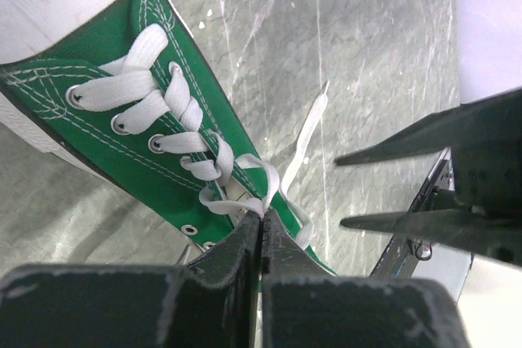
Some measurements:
Measure the gap from the fingertips to the shoe at <93, 77>. No need to be exact.
89 millimeters
